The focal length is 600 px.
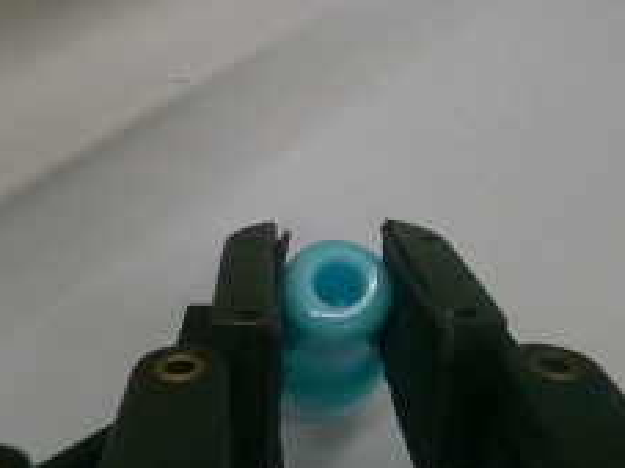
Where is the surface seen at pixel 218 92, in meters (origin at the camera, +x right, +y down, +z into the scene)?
(-0.028, -0.042, 0.173)

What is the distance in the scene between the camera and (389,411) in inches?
4.79

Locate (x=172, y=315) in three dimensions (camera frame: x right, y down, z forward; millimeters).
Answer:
(-32, 18, 132)

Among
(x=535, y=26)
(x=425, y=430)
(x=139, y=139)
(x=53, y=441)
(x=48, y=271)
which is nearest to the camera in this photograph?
(x=425, y=430)

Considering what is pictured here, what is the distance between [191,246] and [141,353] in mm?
29

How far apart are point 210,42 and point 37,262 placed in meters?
0.090

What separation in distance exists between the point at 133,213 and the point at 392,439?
8.0 cm

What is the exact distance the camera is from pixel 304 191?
0.158 meters

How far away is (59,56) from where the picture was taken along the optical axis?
172 mm

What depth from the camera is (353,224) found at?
154 mm

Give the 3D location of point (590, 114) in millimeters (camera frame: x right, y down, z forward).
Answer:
(86, -37, 193)

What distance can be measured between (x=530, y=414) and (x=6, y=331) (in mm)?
107

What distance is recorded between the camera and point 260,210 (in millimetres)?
152

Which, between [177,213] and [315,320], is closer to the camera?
[315,320]

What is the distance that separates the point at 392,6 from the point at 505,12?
0.042 metres

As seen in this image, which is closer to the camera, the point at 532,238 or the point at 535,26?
the point at 532,238

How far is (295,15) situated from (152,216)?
0.093m

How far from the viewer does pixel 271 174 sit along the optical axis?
0.523ft

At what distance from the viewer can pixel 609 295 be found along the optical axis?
0.155 m

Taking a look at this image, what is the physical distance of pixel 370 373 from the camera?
3.75 inches

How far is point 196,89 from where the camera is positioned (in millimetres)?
173

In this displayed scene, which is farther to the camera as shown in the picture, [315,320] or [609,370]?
[609,370]

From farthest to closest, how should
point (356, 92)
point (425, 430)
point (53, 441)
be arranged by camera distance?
1. point (356, 92)
2. point (53, 441)
3. point (425, 430)
